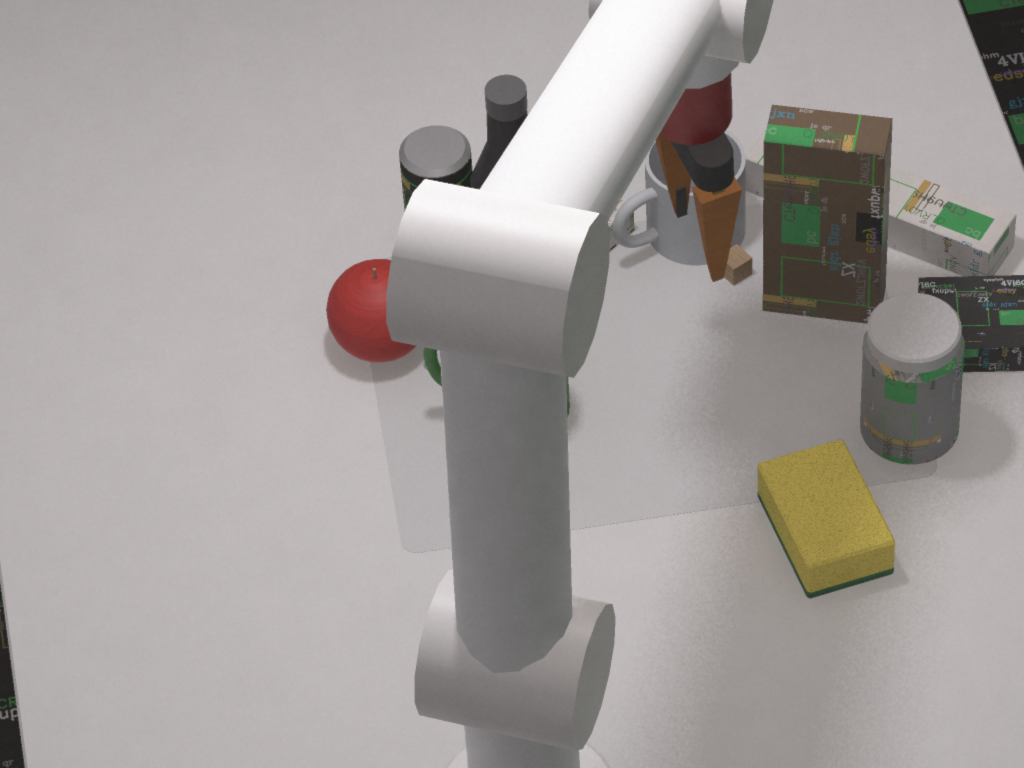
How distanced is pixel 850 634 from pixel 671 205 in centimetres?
38.0

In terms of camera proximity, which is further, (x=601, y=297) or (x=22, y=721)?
(x=22, y=721)

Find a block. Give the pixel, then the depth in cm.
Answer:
(738, 265), 291.5 cm

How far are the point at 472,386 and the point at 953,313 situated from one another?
0.606 metres

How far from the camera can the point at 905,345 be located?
2727 millimetres

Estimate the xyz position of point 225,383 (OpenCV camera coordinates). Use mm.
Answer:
(-214, 0, 2888)

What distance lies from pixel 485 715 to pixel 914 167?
74.8cm

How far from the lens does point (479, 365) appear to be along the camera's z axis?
2226 mm

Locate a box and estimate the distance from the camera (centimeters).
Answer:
[825, 213], 281.3 centimeters

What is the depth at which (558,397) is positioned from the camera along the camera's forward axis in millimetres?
2270

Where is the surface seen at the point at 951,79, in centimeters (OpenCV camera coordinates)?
(34.7, -24.0, 305.9)

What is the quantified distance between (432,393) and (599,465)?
14.3cm

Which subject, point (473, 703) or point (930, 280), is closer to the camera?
point (473, 703)

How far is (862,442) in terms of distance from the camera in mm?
2822

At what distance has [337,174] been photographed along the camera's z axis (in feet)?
9.915

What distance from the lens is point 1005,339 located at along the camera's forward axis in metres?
2.844

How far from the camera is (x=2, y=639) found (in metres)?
3.803

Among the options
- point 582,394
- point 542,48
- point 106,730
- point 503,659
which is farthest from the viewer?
point 542,48

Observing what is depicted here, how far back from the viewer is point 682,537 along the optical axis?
2773mm
